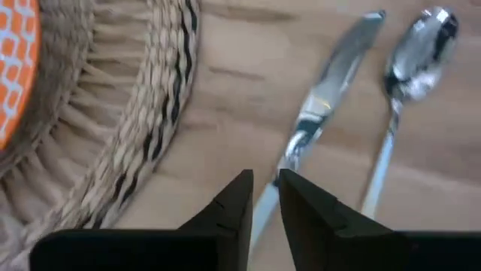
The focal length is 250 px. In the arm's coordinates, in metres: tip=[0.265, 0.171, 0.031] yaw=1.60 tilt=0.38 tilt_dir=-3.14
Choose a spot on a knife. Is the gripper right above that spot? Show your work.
Knife: at (330, 83)
Where the gripper would land: (261, 170)
Error right in the picture ≈ 0.041 m
Error up in the picture ≈ 0.051 m
Picture right, in the arm's axes = (cos(yaw), sin(yaw)) = (cos(1.60), sin(1.60)) = (-0.029, 1.000)
Picture up, in the arm's axes = (-sin(yaw), cos(yaw)) = (-1.000, -0.029)
Move = error right * picture right + error up * picture up = 0.041 * (-0.029, 1.000) + 0.051 * (-1.000, -0.029) = (-0.052, 0.040) m
Goal = tip + move = (0.265, 0.171) + (-0.052, 0.040) = (0.213, 0.211) m
Distance to move = sqrt((-0.052)^2 + 0.040^2) = 0.066 m
Lined up (within 0.02 m)? 0.066 >= 0.02, so no
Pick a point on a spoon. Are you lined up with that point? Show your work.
Spoon: at (417, 52)
Where the gripper would land: (261, 170)
Error right in the picture ≈ 0.096 m
Error up in the picture ≈ 0.071 m
Picture right, in the arm's axes = (cos(yaw), sin(yaw)) = (cos(1.60), sin(1.60)) = (-0.029, 1.000)
Picture up, in the arm's axes = (-sin(yaw), cos(yaw)) = (-1.000, -0.029)
Move = error right * picture right + error up * picture up = 0.096 * (-0.029, 1.000) + 0.071 * (-1.000, -0.029) = (-0.074, 0.094) m
Goal = tip + move = (0.265, 0.171) + (-0.074, 0.094) = (0.191, 0.265) m
Distance to move = sqrt((-0.074)^2 + 0.094^2) = 0.120 m
Lined up (within 0.02 m)? 0.120 >= 0.02, so no
